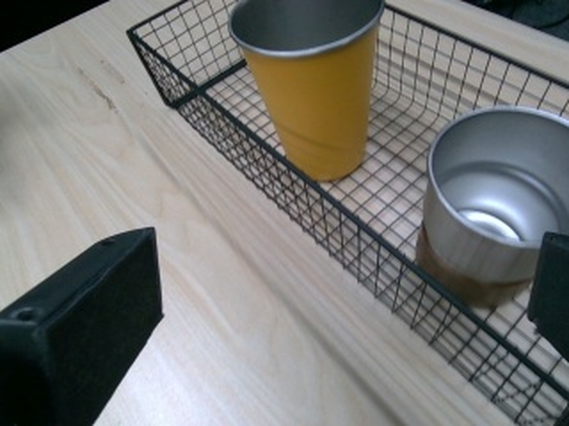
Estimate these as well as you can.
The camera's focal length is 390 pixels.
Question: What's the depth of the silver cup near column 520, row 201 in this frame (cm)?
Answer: 19.9cm

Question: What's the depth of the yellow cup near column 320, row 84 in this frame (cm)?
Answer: 20.0cm

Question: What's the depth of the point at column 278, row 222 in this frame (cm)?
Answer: 27.2cm

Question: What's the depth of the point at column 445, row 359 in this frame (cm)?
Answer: 20.6cm

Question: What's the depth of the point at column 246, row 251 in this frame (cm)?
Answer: 26.4cm

